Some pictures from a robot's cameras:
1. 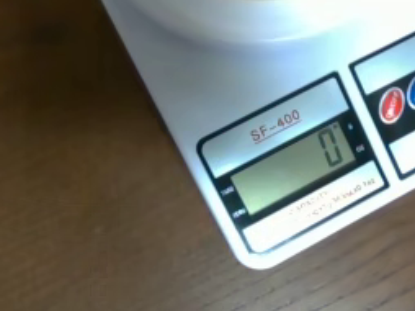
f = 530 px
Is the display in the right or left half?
right
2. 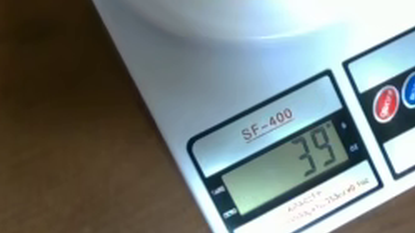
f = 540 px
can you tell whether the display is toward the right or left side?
right
